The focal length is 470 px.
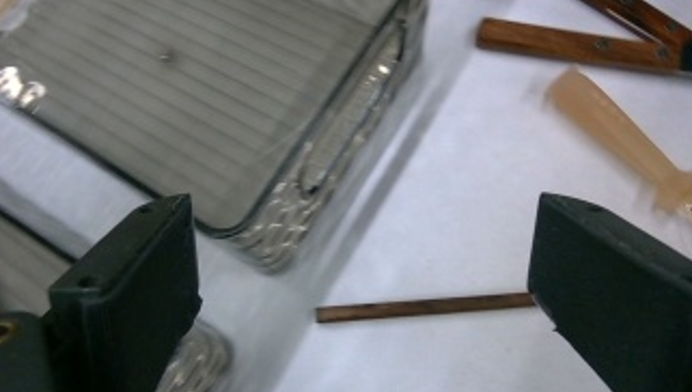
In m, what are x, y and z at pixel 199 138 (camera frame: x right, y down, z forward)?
(-0.079, -0.031, 0.249)

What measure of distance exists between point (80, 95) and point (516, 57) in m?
0.247

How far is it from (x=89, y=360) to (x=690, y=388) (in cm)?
8.3

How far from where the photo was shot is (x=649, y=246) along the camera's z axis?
75mm

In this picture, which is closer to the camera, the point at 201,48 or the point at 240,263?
the point at 240,263

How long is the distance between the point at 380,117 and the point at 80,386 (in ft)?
0.642

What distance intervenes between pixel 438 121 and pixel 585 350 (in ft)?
0.572

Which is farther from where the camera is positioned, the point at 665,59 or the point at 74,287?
the point at 665,59

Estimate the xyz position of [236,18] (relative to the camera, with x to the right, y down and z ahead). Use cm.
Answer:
(-6.6, -10.7, 27.6)

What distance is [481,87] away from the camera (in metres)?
0.249

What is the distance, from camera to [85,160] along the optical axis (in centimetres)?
25.0

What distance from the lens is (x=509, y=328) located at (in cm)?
20.7

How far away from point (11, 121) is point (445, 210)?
0.819 feet

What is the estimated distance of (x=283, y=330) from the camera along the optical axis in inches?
8.41

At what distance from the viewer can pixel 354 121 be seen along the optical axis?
0.667 ft

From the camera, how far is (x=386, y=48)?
0.633ft

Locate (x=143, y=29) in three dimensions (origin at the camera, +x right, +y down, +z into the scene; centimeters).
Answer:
(-12.4, -10.2, 27.9)

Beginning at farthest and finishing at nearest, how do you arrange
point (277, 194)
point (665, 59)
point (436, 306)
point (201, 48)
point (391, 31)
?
point (201, 48), point (665, 59), point (436, 306), point (391, 31), point (277, 194)

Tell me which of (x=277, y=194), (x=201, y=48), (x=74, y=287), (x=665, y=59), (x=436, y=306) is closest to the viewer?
(x=74, y=287)

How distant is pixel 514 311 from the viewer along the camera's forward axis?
0.210 metres

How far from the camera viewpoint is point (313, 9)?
273mm

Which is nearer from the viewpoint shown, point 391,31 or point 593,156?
point 391,31

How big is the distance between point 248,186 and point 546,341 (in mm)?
155
